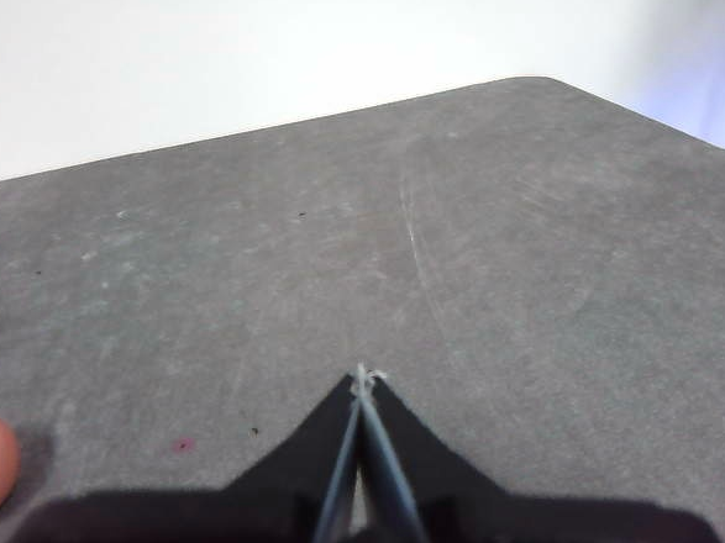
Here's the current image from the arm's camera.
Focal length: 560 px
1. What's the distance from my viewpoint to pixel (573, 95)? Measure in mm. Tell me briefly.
683 millimetres from the camera.
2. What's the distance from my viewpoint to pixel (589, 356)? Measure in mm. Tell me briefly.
299 millimetres from the camera.
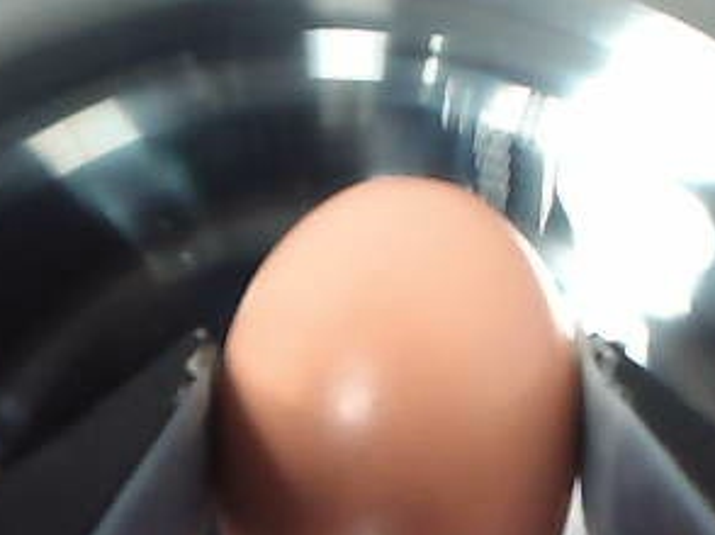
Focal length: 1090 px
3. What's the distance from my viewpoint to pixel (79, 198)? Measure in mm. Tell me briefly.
236 millimetres from the camera.
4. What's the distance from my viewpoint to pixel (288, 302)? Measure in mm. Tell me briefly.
122 millimetres from the camera.
